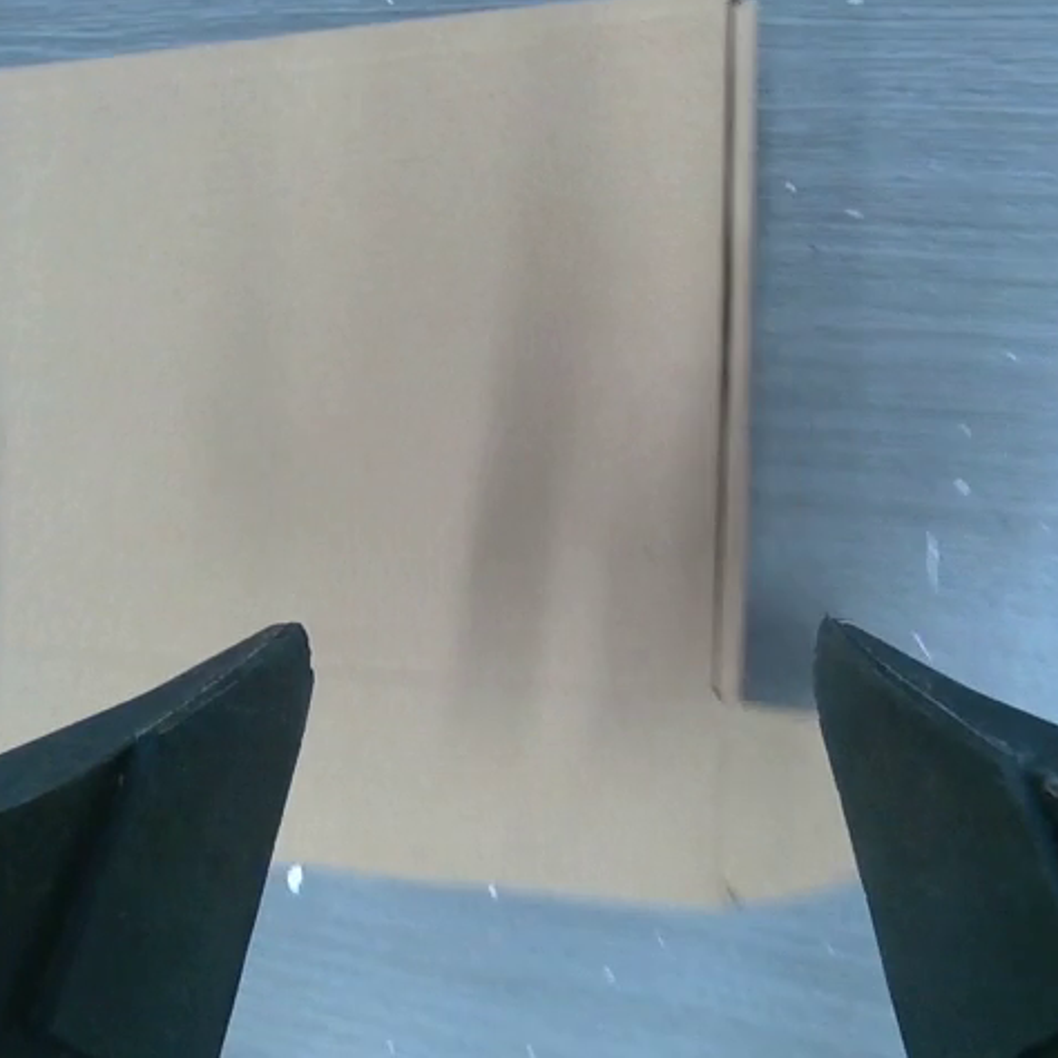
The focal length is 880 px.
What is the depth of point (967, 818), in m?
0.09
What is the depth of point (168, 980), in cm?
9.7
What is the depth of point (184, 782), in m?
0.10
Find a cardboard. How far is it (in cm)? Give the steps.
Pixel: (333, 331)
Edge pixels: (289, 39), (385, 870)
Span in the image = √((385 − 289)² + (870 − 39)²) = 837 px
True span ≈ 23.7 cm
Depth = focal length × true span / span in the image = 880 × 23.7 / 837 = 24.9 cm
